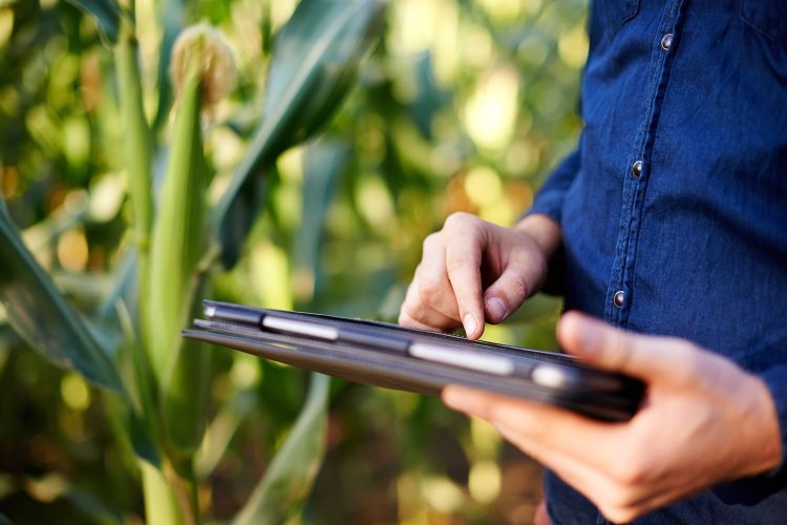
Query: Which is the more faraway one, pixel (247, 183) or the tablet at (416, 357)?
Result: Pixel (247, 183)
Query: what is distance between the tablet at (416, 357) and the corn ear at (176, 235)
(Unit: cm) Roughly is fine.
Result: Approximately 33 cm
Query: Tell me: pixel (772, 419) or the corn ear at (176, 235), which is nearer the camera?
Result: Pixel (772, 419)
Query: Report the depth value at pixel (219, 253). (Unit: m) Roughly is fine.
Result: Approximately 0.84 m
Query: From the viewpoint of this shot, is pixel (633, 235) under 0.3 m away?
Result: No
